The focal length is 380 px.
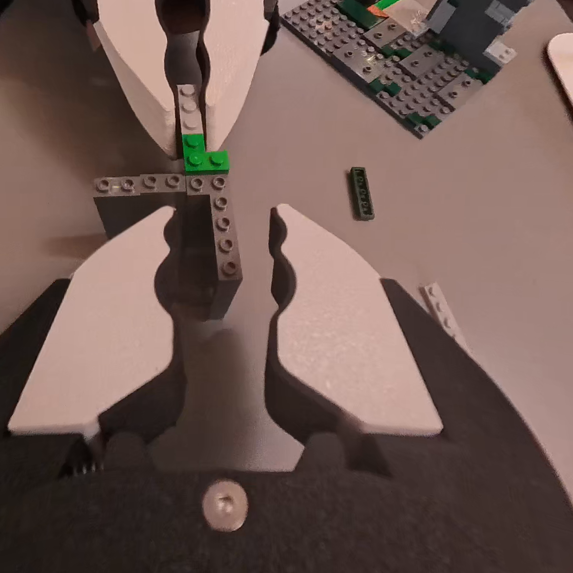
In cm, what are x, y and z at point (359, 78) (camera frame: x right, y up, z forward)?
(4.5, 13.6, 24.2)

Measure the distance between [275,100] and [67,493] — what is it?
0.229 meters

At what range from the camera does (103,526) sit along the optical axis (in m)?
0.049

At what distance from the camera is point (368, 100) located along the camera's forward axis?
0.246 meters

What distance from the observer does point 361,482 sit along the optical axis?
0.191 feet

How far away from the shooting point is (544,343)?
222 millimetres

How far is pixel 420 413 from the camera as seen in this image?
0.073m

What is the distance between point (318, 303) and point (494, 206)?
0.196 m

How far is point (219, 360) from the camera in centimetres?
17.5

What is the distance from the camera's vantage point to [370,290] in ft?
0.314

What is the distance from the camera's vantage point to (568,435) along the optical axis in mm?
210

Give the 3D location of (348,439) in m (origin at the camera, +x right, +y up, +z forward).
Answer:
(0.009, -0.024, 0.070)

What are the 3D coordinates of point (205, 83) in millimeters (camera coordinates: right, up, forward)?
(-31, 78, 134)

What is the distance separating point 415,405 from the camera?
0.241 feet
